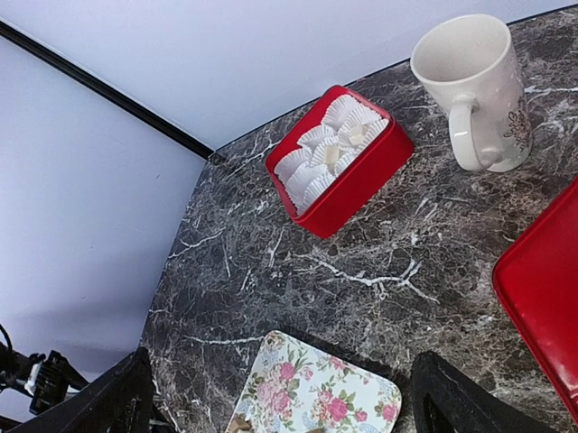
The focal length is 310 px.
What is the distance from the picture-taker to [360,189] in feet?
1.234

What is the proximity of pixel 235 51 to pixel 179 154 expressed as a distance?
452 mm

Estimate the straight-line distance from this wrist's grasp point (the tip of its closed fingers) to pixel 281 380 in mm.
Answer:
302

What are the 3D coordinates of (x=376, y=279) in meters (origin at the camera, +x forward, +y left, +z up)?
(0.330, -0.106, -0.069)

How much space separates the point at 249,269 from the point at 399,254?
0.272 metres

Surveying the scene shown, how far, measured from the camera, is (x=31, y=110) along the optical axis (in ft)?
2.127

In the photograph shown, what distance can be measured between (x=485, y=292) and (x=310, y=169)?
31.2 cm

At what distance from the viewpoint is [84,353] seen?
0.674 m

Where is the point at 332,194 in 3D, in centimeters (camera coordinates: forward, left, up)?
(36.9, -6.3, 2.7)

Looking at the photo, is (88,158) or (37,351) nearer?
(37,351)

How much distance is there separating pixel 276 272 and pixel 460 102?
0.347 m

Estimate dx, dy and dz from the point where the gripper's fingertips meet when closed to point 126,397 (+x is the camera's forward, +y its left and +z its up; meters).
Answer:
(-0.019, 0.047, -0.002)

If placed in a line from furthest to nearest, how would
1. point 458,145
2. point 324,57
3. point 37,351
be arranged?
1. point 37,351
2. point 324,57
3. point 458,145

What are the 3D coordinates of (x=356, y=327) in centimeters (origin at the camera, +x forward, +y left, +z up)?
(31.9, -8.3, -12.2)

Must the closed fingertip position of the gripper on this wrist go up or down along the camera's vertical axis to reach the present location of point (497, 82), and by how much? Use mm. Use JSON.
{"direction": "up", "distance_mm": 150}

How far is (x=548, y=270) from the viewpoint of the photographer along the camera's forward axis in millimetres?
190

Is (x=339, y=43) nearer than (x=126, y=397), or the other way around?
(x=126, y=397)

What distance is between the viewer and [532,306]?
0.190m

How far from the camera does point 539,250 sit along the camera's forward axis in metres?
0.203

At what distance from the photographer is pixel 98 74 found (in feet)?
2.456

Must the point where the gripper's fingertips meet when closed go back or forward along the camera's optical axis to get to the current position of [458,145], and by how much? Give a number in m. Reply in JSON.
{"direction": "forward", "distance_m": 0.100}

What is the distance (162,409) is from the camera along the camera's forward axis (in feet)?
1.719

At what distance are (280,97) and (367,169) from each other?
40.8 cm

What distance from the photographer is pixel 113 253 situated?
30.60 inches

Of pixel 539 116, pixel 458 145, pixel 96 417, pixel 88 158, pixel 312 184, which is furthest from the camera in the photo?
pixel 88 158

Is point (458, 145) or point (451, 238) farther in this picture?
point (451, 238)

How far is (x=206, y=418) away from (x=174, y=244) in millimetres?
526
